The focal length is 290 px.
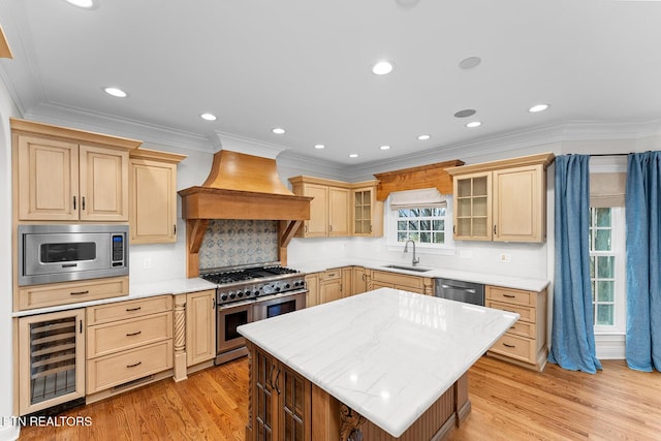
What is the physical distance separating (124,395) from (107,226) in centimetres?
151

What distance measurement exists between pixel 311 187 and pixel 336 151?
0.68m

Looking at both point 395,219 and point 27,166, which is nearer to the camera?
point 27,166

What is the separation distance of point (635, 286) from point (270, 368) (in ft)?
12.3

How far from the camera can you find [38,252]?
2203mm

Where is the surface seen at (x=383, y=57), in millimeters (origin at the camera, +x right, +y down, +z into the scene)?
(345, -1058, 1859)

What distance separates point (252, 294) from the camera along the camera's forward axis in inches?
130

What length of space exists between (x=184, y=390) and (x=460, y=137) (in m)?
4.08

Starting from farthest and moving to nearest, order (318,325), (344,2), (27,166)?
(27,166) > (318,325) > (344,2)

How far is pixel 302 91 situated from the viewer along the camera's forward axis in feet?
7.68

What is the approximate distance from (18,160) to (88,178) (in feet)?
1.36

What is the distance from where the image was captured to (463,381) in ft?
7.39

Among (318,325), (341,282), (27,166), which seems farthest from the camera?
(341,282)

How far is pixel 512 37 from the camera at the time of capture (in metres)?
1.65

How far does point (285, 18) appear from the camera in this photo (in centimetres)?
151

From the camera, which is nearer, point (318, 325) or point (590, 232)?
point (318, 325)

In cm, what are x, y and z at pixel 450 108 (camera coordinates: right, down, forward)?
(113, -104, 269)

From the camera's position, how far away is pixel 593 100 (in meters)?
2.50

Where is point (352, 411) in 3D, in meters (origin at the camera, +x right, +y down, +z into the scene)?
(0.10, 0.83, 1.25)

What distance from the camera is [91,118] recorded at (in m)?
2.80

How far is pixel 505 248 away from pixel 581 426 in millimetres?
1866

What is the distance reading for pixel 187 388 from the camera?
2686 mm

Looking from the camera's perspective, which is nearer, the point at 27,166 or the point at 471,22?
the point at 471,22
